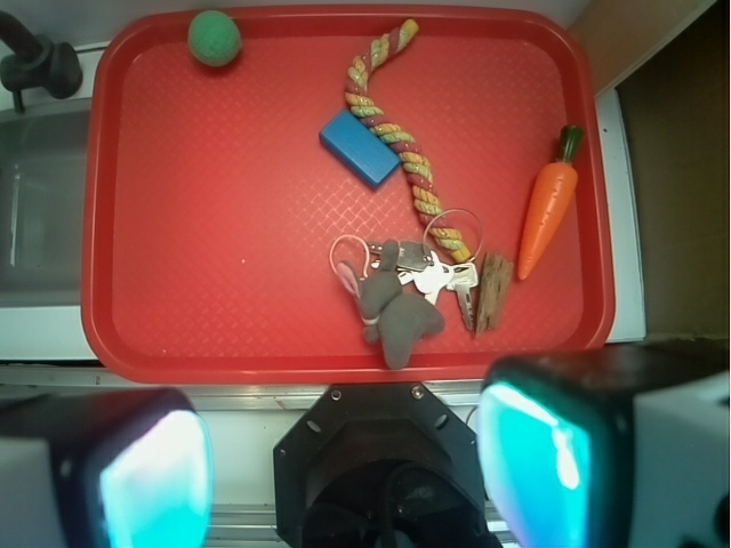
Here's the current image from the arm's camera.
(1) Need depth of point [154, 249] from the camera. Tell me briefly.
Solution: Point [154, 249] lies at roughly 11.5 inches from the camera.
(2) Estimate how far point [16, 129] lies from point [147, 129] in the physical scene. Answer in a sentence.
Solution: Measured point to point, point [147, 129] and point [16, 129] are 5.3 inches apart.
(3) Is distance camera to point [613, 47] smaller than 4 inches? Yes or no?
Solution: no
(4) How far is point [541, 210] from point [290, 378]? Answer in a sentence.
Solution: Measured in 3D, the distance from point [541, 210] to point [290, 378] is 8.9 inches.
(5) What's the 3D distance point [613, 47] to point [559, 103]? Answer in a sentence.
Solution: In the real scene, point [613, 47] and point [559, 103] are separated by 2.2 inches, point to point.
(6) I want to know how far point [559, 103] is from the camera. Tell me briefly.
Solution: Point [559, 103] appears at a camera distance of 12.0 inches.
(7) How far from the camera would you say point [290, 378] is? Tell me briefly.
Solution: The depth at point [290, 378] is 10.6 inches.
